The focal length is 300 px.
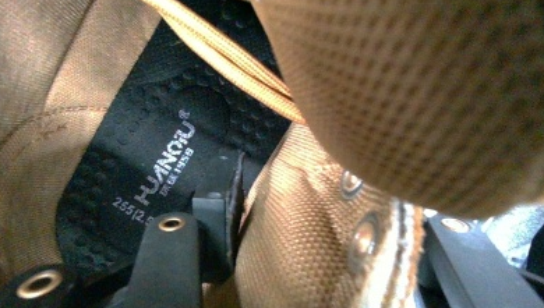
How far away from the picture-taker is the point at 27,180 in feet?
0.399

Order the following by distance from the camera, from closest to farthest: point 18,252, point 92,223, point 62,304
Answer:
point 62,304 → point 18,252 → point 92,223

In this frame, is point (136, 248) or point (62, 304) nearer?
point (62, 304)

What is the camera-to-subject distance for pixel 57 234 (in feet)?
0.433

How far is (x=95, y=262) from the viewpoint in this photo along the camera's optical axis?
0.135 meters

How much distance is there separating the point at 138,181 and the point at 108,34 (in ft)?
0.209

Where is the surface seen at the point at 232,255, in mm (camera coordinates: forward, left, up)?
(77, 10, -26)

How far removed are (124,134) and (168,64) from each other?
1.44 inches

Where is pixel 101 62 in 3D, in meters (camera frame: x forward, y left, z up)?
(0.124, 0.071, 0.038)

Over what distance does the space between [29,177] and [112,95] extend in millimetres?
47

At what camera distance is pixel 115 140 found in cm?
13.3

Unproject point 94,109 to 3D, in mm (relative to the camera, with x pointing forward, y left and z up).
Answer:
(129, 77, 19)

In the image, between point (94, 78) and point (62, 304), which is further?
point (94, 78)

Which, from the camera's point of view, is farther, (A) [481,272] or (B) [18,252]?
(B) [18,252]

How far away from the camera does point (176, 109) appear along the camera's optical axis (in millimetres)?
137

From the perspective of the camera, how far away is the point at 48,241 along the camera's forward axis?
0.428 ft

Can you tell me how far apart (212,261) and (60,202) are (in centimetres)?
9.6

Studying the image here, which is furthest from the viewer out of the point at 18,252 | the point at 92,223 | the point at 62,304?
the point at 92,223

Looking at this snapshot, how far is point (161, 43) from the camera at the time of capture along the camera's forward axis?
0.133 m

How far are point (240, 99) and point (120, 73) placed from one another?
2.10 inches

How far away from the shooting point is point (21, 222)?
123 millimetres

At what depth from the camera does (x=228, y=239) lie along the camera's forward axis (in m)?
0.075

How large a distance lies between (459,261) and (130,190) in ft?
0.417
